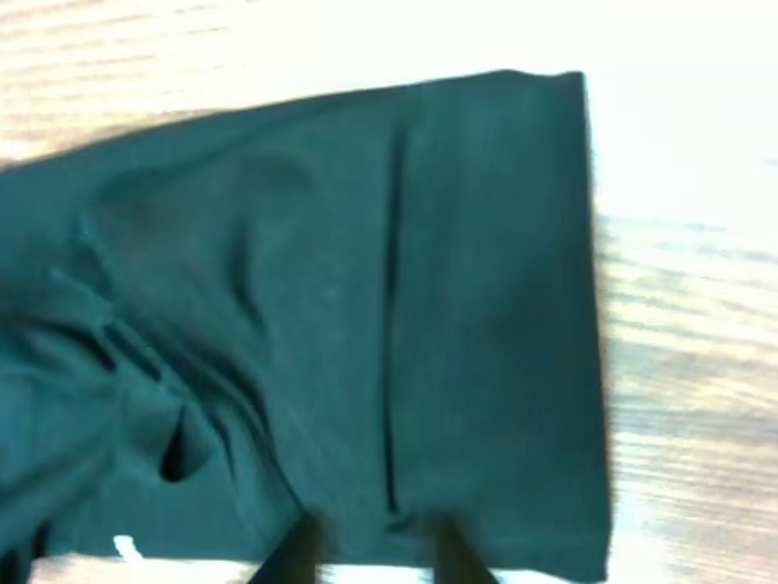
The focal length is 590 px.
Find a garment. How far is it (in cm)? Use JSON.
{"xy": [219, 324], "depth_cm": 25.7}
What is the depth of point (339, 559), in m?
0.27
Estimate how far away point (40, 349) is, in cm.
28.2
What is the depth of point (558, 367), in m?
0.22
